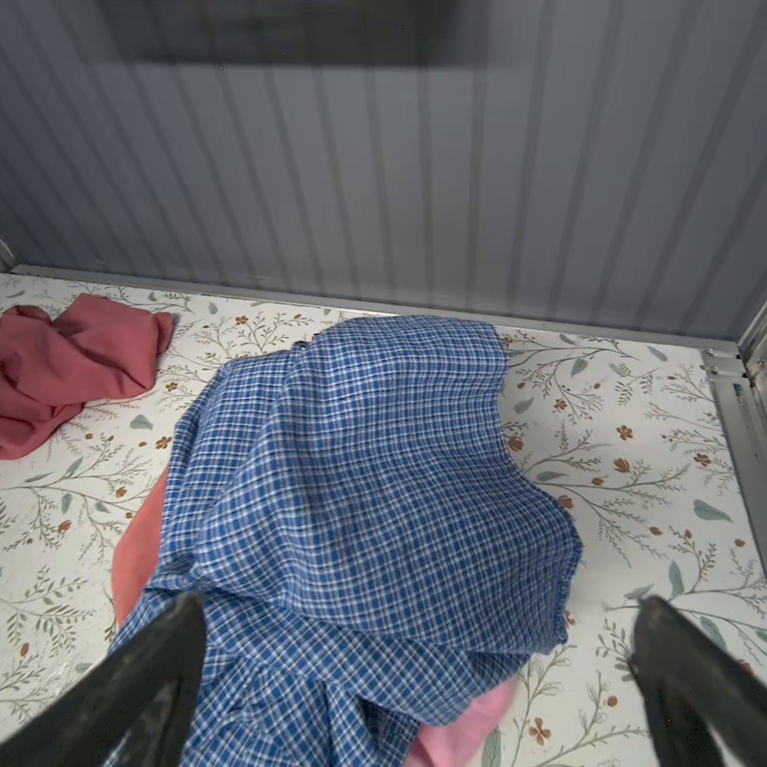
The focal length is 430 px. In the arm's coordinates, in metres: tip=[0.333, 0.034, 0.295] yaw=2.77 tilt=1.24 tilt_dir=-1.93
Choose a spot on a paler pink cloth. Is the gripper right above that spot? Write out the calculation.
Paler pink cloth: pixel (139, 555)
Going straight down, the gripper lands at: (431, 733)
Error right in the image ≈ -0.206 m
Error up in the image ≈ 0.098 m
Image right, in the arm's axes = (cos(yaw), sin(yaw)) = (cos(2.77), sin(2.77)) = (-0.932, 0.363)
Image up, in the arm's axes = (-sin(yaw), cos(yaw)) = (-0.363, -0.932)
Move = error right × image right + error up × image up = -0.206 × (-0.932, 0.363) + 0.098 × (-0.363, -0.932) = (0.156, -0.166) m
Goal = tip + move = (0.333, 0.034) + (0.156, -0.166) = (0.489, -0.132) m
Length of the move = √(0.156² + (-0.166)²) = 0.228 m
Lined up (within 0.02 m)? 0.228 ≥ 0.02, so no
